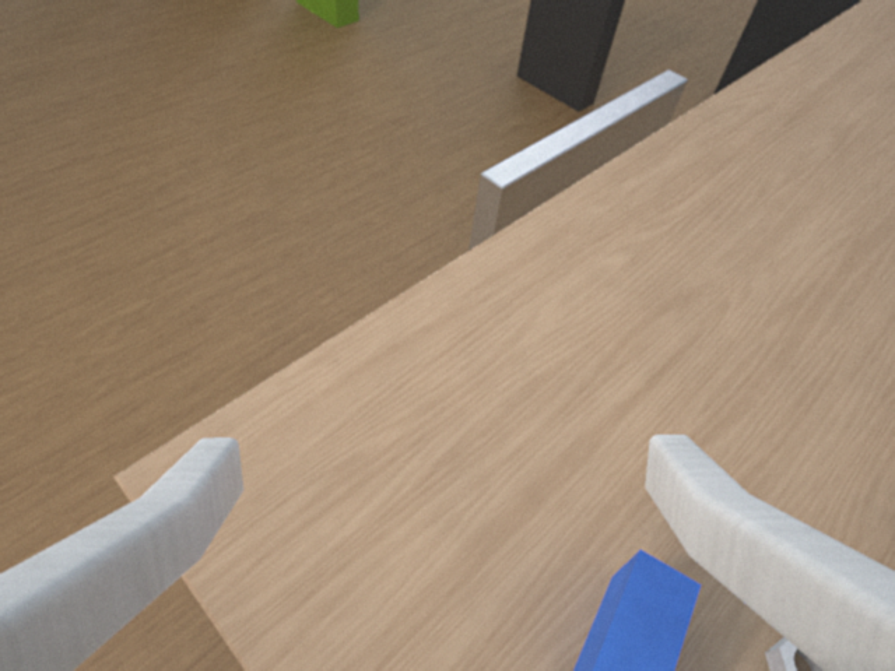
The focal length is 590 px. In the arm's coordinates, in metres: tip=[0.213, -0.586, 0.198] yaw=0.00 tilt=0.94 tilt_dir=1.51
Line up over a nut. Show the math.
Nut: at (785, 657)
Where the gripper would land if lowered vertically: (415, 623)
Error right in the picture ≈ 0.170 m
Error up in the picture ≈ -0.017 m
Picture right, in the arm's axes = (cos(yaw), sin(yaw)) = (cos(0.00), sin(0.00)) = (1.000, 0.000)
Picture up, in the arm's axes = (-sin(yaw), cos(yaw)) = (0.000, 1.000)
Move = error right × picture right + error up × picture up = 0.170 × (1.000, 0.000) + (-0.017) × (0.000, 1.000) = (0.170, -0.017) m
Goal = tip + move = (0.213, -0.586) + (0.170, -0.017) = (0.383, -0.603) m
Length of the move = √(0.170² + (-0.017)²) = 0.171 m
Lined up before the move (within 0.02 m)? 0.171 ≥ 0.02, so no
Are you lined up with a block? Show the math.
Block: at (641, 618)
Where the gripper would land if lowered vertically: (415, 623)
Error right in the picture ≈ 0.093 m
Error up in the picture ≈ -0.007 m
Picture right, in the arm's axes = (cos(yaw), sin(yaw)) = (cos(0.00), sin(0.00)) = (1.000, 0.000)
Picture up, in the arm's axes = (-sin(yaw), cos(yaw)) = (0.000, 1.000)
Move = error right × picture right + error up × picture up = 0.093 × (1.000, 0.000) + (-0.007) × (0.000, 1.000) = (0.093, -0.007) m
Goal = tip + move = (0.213, -0.586) + (0.093, -0.007) = (0.306, -0.593) m
Length of the move = √(0.093² + (-0.007)²) = 0.093 m
Lined up (within 0.02 m)? 0.093 ≥ 0.02, so no
